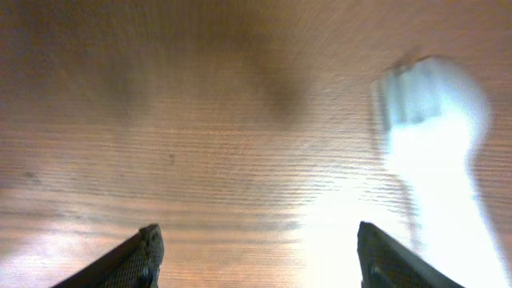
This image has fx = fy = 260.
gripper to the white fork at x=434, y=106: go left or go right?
right
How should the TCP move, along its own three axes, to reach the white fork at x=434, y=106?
right: 9.1 centimeters / up: 3.4 centimeters / forward: 5.4 centimeters
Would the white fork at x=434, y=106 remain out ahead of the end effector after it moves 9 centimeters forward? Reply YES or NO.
NO
